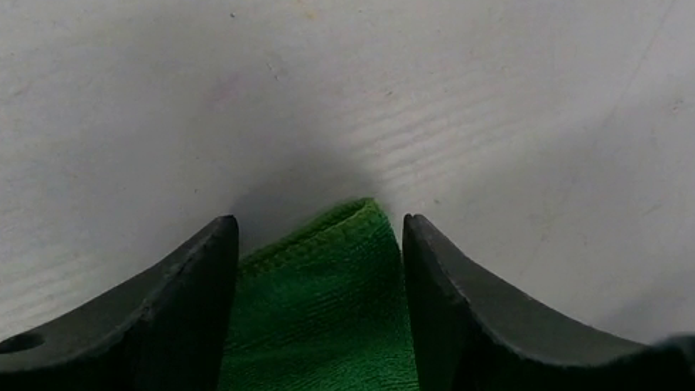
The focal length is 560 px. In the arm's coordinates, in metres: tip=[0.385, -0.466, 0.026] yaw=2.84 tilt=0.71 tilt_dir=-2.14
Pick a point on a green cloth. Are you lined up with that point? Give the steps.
Green cloth: at (319, 381)
Spot straight below the gripper: (321, 222)
Offset right in the picture: about 0.000 m
Offset up in the picture: about -0.046 m
Picture right, in the arm's axes = (cos(yaw), sin(yaw)) = (cos(2.84), sin(2.84)) = (-0.955, 0.297)
Picture up, in the arm's axes = (-sin(yaw), cos(yaw)) = (-0.297, -0.955)
Move = offset right * picture right + offset up * picture up = 0.000 * (-0.955, 0.297) + (-0.046) * (-0.297, -0.955) = (0.014, 0.044) m
Target = tip + move = (0.385, -0.466) + (0.014, 0.044) = (0.399, -0.422) m
Length of the move = sqrt(0.014^2 + 0.044^2) = 0.046 m
Lined up (within 0.02 m)? 0.046 >= 0.02, so no
